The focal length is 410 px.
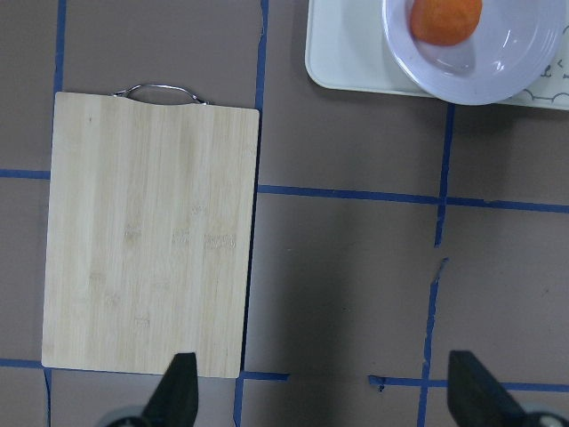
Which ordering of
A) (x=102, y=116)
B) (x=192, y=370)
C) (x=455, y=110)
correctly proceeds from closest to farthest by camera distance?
(x=192, y=370)
(x=102, y=116)
(x=455, y=110)

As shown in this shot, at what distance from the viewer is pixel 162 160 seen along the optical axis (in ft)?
1.597

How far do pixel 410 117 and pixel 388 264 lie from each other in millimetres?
186

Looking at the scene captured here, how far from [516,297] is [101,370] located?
532 millimetres

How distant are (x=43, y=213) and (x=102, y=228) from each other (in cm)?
7.9

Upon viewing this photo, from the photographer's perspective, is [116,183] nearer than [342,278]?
Yes

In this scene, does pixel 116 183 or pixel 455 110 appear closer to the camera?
pixel 116 183

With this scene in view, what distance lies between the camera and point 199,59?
1.627 ft

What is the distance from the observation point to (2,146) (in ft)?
1.606

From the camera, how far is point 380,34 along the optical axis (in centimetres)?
50.5

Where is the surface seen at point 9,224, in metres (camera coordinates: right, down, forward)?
(-0.335, 0.011, 0.496)

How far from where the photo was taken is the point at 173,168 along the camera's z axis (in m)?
0.488

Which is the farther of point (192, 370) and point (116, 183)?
point (116, 183)

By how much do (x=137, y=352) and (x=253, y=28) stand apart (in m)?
0.417

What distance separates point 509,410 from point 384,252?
417 mm

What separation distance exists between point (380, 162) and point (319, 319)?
213 mm

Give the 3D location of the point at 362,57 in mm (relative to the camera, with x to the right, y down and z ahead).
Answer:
(92, -193, 504)

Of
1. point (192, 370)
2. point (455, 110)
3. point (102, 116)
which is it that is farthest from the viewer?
point (455, 110)

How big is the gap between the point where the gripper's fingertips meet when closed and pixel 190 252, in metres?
0.360

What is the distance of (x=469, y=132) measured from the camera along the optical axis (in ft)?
1.710

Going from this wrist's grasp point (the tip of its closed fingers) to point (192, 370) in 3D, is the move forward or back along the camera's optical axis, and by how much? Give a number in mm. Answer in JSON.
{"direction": "back", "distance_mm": 20}

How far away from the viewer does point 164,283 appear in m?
0.497

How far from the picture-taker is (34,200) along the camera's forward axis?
1.627 feet

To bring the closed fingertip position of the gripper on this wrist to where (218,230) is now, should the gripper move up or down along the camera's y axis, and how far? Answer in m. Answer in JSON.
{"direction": "up", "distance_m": 0.039}

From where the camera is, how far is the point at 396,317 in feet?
1.732

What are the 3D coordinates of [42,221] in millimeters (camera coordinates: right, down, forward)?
(-296, 8, 498)

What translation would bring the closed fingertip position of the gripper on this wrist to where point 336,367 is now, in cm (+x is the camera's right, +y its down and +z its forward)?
(5.1, 13.8, 36.9)
